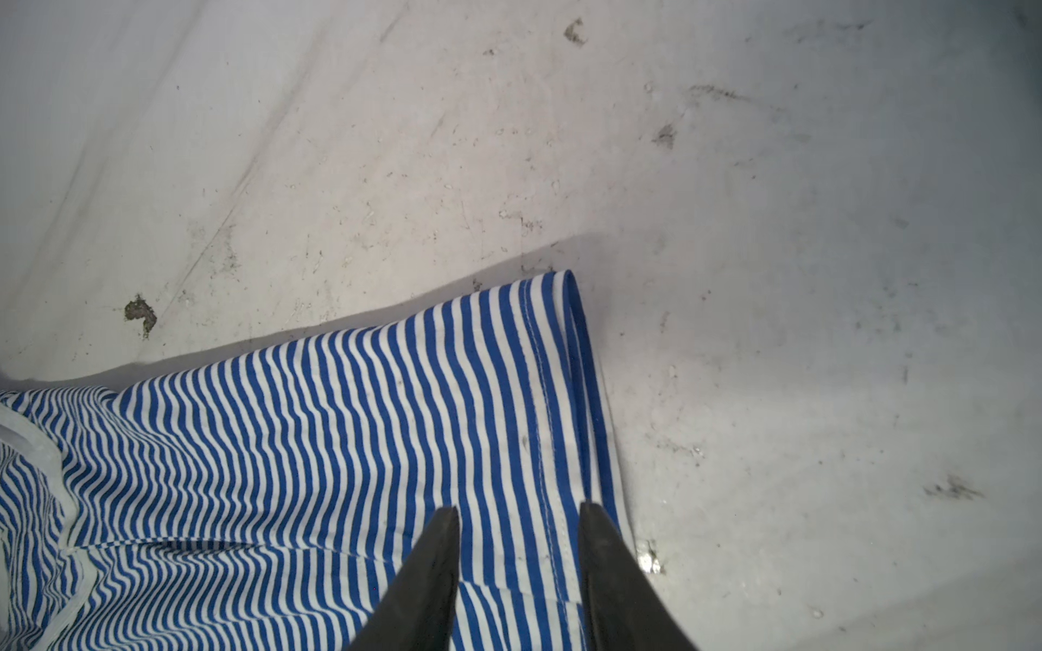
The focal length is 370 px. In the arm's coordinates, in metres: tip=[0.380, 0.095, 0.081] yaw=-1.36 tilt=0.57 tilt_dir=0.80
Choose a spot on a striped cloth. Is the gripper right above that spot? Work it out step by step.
Striped cloth: pixel (218, 503)
Where the gripper would land: (559, 447)
Error right in the image ~ -0.207 m
Error up in the image ~ -0.054 m
Image right, in the arm's axes = (cos(yaw), sin(yaw)) = (cos(-1.36), sin(-1.36)) = (0.209, -0.978)
Image up, in the arm's axes = (-sin(yaw), cos(yaw)) = (0.978, 0.209)
Move = error right * image right + error up * image up = -0.207 * (0.209, -0.978) + (-0.054) * (0.978, 0.209) = (-0.096, 0.191) m
New position = tip + move = (0.380, 0.095) + (-0.096, 0.191) = (0.284, 0.286) m
Length of the move = sqrt((-0.096)**2 + 0.191**2) = 0.214 m
Lined up (within 0.02 m)? 0.214 >= 0.02, so no
